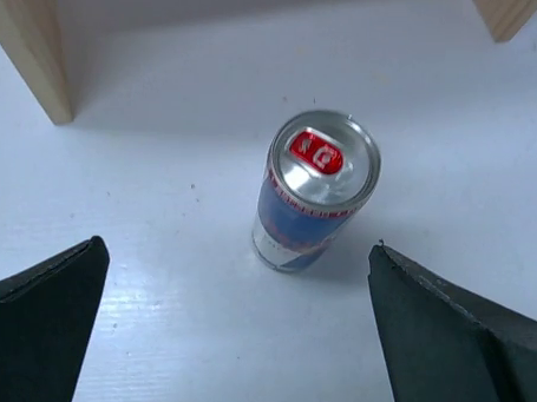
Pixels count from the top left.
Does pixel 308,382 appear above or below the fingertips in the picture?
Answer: Below.
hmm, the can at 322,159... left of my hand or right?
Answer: Right.
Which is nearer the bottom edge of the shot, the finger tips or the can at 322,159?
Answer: The finger tips.
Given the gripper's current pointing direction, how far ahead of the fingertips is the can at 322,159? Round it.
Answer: About 0.07 meters.
